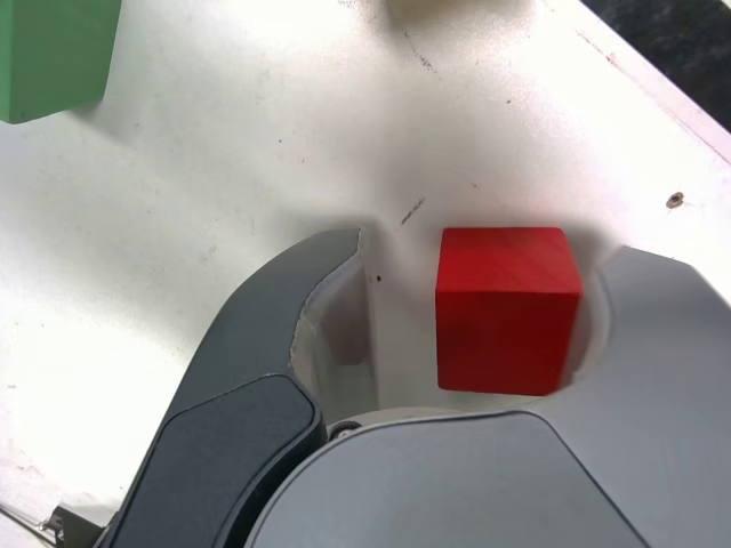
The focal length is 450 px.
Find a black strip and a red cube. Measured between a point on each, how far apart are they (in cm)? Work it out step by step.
Black strip: at (681, 34), depth ≈ 11.5 cm
Red cube: at (508, 282), depth ≈ 11.9 cm
Gap in the image plane ≈ 7.8 cm
Depth gap = 11.9 - 11.5 = 0.4 cm
Straight-line distance = √(gap in the image plane² + depth gap²) = √(7.8² + 0.4²) = 7.8 cm
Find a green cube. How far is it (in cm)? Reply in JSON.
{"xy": [57, 42], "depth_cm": 12.3}
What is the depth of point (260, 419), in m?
0.069
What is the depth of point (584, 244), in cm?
15.1
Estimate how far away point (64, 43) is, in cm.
12.5
